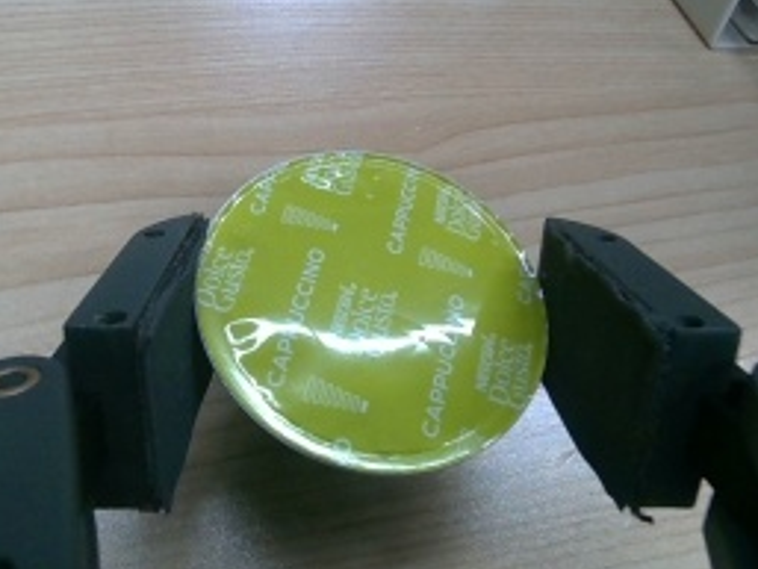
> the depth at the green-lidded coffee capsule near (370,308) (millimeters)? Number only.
88
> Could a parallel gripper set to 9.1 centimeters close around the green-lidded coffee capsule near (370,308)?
Yes
